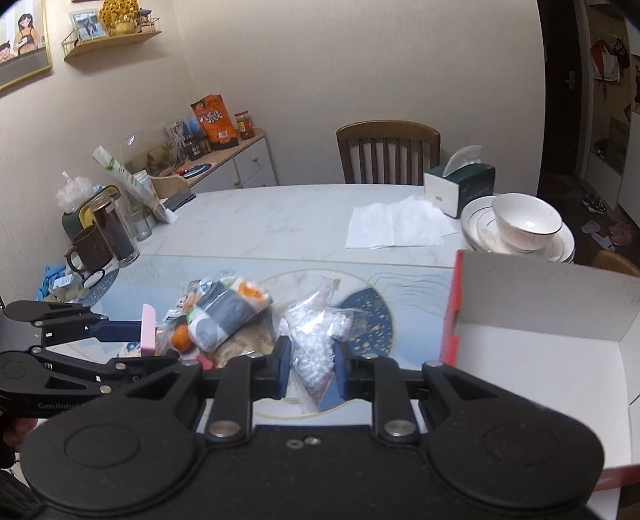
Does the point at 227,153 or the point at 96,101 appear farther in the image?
the point at 227,153

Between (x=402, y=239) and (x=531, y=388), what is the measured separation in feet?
1.03

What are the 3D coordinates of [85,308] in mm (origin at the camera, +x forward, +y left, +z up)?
(199, 195, -29)

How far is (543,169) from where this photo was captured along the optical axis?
2.08 metres

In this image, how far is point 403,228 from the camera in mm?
505

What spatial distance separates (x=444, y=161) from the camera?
1123mm

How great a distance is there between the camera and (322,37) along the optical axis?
929 mm

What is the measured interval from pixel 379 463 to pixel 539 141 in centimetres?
139.7

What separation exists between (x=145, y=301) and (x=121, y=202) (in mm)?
321

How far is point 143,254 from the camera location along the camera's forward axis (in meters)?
0.63

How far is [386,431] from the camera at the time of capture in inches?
2.16

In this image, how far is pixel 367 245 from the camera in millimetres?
488

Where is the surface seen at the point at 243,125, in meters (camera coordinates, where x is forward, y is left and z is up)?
(1.214, 0.318, 0.673)

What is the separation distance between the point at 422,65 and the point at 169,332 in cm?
120.8

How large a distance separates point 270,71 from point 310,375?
135.0 cm

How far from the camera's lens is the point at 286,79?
1.10m

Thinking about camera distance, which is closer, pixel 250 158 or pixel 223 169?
pixel 223 169

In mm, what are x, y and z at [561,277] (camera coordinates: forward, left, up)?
(235, -263, -4)

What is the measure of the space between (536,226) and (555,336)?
6.70 inches

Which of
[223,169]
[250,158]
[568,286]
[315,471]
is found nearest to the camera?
[315,471]

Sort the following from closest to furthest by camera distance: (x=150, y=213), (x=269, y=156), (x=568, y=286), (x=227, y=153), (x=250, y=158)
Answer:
(x=568, y=286), (x=150, y=213), (x=227, y=153), (x=250, y=158), (x=269, y=156)

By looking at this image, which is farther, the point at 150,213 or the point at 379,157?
the point at 379,157

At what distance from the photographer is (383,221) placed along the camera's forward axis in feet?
1.74
